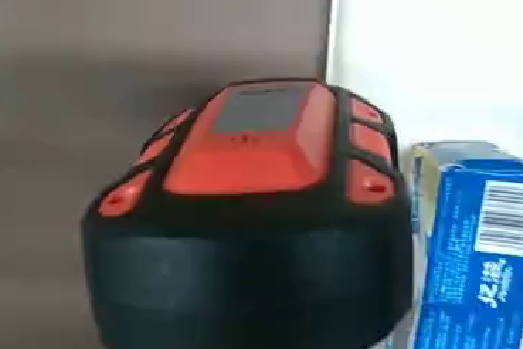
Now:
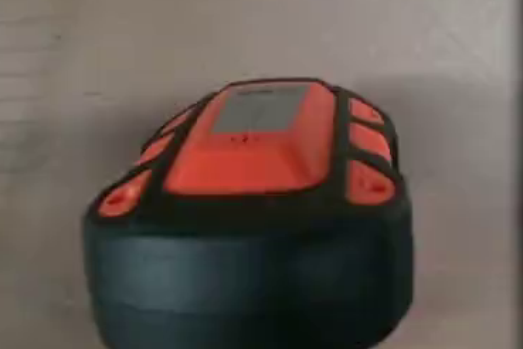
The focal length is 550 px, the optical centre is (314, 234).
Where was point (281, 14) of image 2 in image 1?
[139, 9]
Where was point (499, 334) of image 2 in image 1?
hidden
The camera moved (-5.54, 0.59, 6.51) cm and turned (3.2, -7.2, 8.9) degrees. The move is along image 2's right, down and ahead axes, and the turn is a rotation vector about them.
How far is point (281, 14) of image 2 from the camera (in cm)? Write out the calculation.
Match in image 1: (139, 9)
Lens distortion: small
Corrected for the turn = (139, 9) rotated by (-3.2, 7.2, -8.9) degrees = (187, 74)
Disparity in x = 187 − 281 = -94 px
Pixels from centre = 187 − 314 = -127 px
Depth = (focal length × move right − pixels from centre × move ahead) / disparity = (550 × (-5.54) − (-127) × 6.51) / (-94) = (-3047 − (-826.77)) / (-94) = -2220.23 / (-94) = 23.6 cm
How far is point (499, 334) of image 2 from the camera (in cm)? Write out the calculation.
Match in image 1: hidden, so can't triangulate
Estimated depth ≈ 25.5 cm
